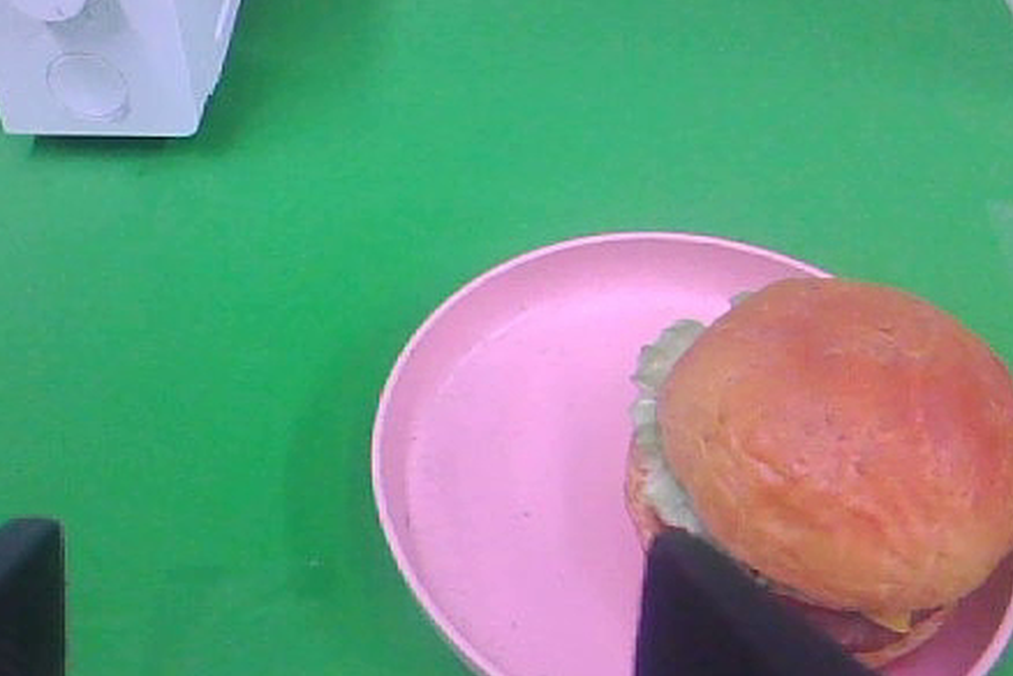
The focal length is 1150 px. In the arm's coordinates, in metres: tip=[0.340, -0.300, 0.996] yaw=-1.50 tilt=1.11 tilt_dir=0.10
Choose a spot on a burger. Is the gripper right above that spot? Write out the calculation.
Burger: at (843, 436)
Where the gripper would land: below the image
Error right in the image: about 0.123 m
Error up in the image: about 0.124 m
Image right, in the arm's axes = (cos(yaw), sin(yaw)) = (cos(-1.50), sin(-1.50)) = (0.071, -0.997)
Image up, in the arm's axes = (-sin(yaw), cos(yaw)) = (0.997, 0.071)
Move = error right * image right + error up * image up = 0.123 * (0.071, -0.997) + 0.124 * (0.997, 0.071) = (0.132, -0.114) m
Goal = tip + move = (0.340, -0.300) + (0.132, -0.114) = (0.472, -0.414) m
Length of the move = sqrt(0.132^2 + (-0.114)^2) = 0.174 m
Lined up (within 0.02 m)? 0.174 >= 0.02, so no
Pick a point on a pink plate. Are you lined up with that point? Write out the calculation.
Pink plate: at (512, 464)
Where the gripper would land: below the image
Error right in the image: about 0.047 m
Error up in the image: about 0.180 m
Image right, in the arm's axes = (cos(yaw), sin(yaw)) = (cos(-1.50), sin(-1.50)) = (0.071, -0.997)
Image up, in the arm's axes = (-sin(yaw), cos(yaw)) = (0.997, 0.071)
Move = error right * image right + error up * image up = 0.047 * (0.071, -0.997) + 0.180 * (0.997, 0.071) = (0.183, -0.034) m
Goal = tip + move = (0.340, -0.300) + (0.183, -0.034) = (0.523, -0.334) m
Length of the move = sqrt(0.183^2 + (-0.034)^2) = 0.186 m
Lined up (within 0.02 m)? 0.186 >= 0.02, so no
